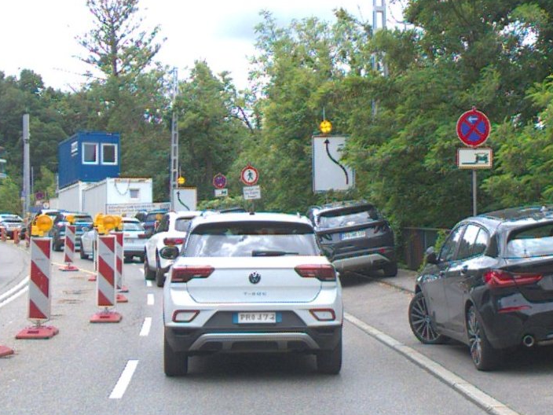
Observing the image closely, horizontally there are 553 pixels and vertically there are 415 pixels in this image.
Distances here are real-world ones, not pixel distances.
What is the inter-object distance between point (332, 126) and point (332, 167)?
5672mm

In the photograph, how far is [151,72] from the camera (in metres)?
78.0

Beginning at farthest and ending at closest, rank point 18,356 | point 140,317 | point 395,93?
point 395,93 → point 140,317 → point 18,356

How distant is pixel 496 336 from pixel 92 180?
64464 millimetres

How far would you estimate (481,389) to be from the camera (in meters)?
10.8

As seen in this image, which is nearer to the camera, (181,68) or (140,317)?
(140,317)

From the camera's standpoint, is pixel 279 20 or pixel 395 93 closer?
pixel 395 93

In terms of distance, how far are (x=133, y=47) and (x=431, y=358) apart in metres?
65.6

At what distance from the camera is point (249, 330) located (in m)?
11.5

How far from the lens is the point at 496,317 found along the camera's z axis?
11.8m

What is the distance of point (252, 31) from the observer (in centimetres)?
5180

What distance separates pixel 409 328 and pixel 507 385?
5762 mm

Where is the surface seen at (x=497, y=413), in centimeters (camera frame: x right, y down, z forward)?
(171, 152, 976)

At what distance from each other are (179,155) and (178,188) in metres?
1.77

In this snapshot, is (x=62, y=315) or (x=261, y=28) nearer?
(x=62, y=315)

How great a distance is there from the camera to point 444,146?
1045 inches

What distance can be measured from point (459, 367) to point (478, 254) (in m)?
1.08

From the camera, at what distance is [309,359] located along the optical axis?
461 inches

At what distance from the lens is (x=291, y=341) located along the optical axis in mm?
11552

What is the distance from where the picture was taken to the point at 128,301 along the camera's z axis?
77.3 feet

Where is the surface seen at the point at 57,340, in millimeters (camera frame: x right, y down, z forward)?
(-2820, 1638, 16494)

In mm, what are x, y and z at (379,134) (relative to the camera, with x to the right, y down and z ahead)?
(2504, -1673, 30669)

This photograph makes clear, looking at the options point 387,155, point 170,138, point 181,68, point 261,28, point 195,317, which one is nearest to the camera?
point 195,317
